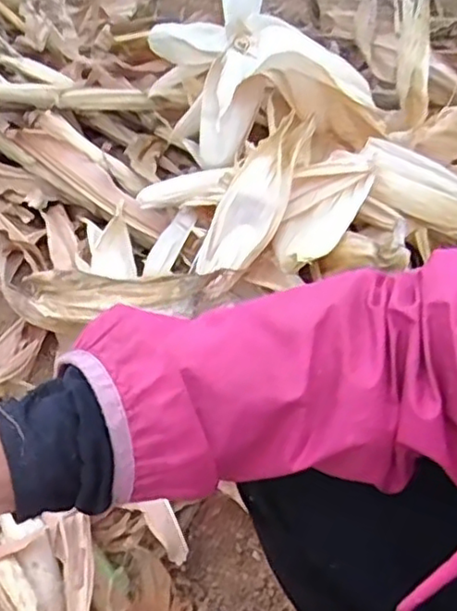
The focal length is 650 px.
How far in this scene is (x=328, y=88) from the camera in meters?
0.89

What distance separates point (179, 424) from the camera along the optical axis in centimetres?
28.6

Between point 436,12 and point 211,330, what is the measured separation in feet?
3.91

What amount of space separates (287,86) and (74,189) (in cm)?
34.0

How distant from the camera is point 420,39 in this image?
0.99m

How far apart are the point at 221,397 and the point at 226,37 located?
2.482ft

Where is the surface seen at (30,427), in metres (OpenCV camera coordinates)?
(-0.085, 0.052, 0.268)

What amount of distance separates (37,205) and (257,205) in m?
0.39

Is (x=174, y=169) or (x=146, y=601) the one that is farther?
(x=174, y=169)

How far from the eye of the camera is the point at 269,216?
788mm

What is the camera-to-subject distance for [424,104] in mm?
987

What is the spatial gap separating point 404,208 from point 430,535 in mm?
566

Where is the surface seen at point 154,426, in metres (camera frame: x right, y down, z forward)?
(-0.033, 0.054, 0.283)

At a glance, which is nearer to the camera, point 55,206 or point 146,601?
point 146,601

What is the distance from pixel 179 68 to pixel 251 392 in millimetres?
820

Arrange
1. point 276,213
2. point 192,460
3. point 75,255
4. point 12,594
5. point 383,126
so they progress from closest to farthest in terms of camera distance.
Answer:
point 192,460
point 12,594
point 276,213
point 75,255
point 383,126

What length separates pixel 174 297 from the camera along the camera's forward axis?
785 mm

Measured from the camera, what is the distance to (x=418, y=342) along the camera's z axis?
12.39 inches

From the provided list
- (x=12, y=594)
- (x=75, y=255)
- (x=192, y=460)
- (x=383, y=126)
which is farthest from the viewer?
(x=383, y=126)

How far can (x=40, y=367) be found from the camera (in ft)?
2.68

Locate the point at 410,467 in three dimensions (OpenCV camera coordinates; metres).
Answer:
(0.091, 0.082, 0.337)

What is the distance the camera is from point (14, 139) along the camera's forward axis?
3.409 feet

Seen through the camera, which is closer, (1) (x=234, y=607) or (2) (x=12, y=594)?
(2) (x=12, y=594)
